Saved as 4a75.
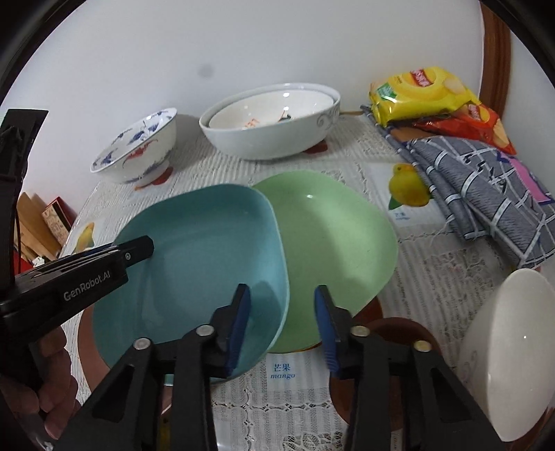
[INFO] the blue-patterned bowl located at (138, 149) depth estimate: 0.224 meters
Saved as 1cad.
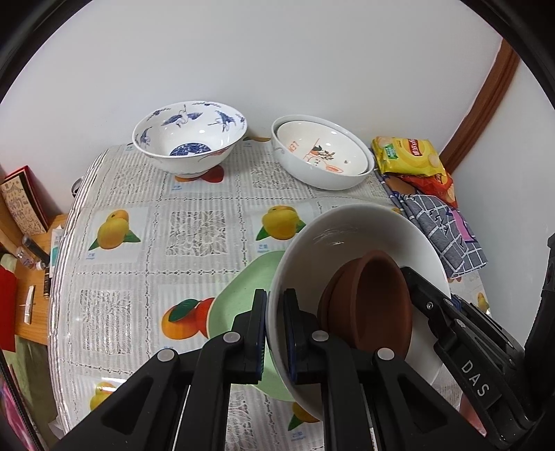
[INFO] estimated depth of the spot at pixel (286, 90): 0.342 meters
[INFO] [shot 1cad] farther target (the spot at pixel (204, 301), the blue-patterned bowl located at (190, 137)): the blue-patterned bowl located at (190, 137)
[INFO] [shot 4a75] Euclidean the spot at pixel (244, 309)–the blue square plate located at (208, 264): 0.063 meters
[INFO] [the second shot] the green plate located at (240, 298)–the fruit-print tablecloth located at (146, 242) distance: 0.147 meters
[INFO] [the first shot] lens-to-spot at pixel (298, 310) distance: 0.149 meters
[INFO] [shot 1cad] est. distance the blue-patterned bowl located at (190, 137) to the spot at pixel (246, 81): 0.148 meters
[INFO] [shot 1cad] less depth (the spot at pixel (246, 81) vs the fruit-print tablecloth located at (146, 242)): the fruit-print tablecloth located at (146, 242)
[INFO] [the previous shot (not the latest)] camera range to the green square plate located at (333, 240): 0.182 meters
